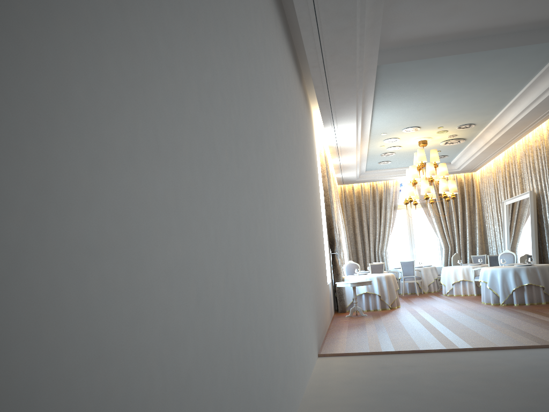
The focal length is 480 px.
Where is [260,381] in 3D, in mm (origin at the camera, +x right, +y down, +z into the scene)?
(-82, 1055, 2866)

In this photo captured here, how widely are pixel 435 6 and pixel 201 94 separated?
5.40 metres

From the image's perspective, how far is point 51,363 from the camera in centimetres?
97

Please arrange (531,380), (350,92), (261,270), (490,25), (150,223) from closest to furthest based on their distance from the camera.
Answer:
(150,223) < (261,270) < (531,380) < (490,25) < (350,92)

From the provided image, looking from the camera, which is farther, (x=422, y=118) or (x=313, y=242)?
(x=422, y=118)

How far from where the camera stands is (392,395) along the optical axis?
4.48m

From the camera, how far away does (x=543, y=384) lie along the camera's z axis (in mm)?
4493

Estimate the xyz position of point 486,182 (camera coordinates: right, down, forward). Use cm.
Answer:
(729, -80, 1639)

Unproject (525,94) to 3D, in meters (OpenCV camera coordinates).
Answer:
(4.99, -2.22, 9.46)

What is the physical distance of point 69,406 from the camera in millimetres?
1016

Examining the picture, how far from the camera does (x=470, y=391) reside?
175 inches

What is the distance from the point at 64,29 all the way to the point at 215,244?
4.08 feet

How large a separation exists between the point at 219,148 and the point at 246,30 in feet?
4.74

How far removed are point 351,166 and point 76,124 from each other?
13.6 m

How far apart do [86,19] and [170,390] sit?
44.7 inches

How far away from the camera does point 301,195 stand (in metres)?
6.22

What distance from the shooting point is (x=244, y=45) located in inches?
131

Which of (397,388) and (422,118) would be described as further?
(422,118)

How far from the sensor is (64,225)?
1.05 m

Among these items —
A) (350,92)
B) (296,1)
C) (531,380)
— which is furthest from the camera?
(350,92)

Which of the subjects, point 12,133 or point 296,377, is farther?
point 296,377

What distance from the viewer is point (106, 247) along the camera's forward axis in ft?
4.02

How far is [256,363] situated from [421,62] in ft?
20.8
